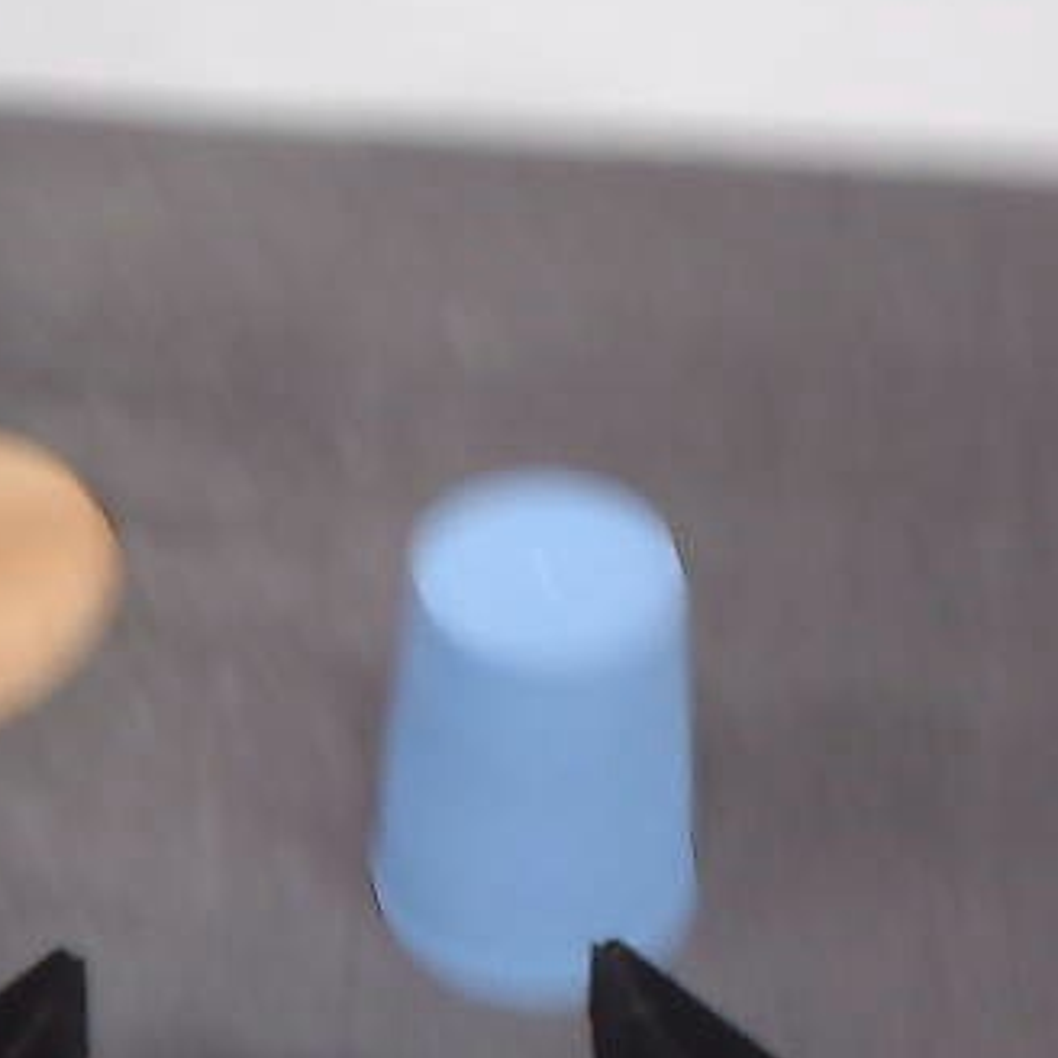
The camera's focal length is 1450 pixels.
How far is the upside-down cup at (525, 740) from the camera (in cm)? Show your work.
Real size ≈ 6.9 cm
Edges: (385, 740), (691, 740)
Apparent size = 691 - 385 = 306 px
Distance from the camera = focal length × real size / apparent size = 1450 × 6.9 / 306 = 32.7 cm
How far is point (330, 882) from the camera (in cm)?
38.3
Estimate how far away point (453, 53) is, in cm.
68.9
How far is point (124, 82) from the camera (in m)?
0.746
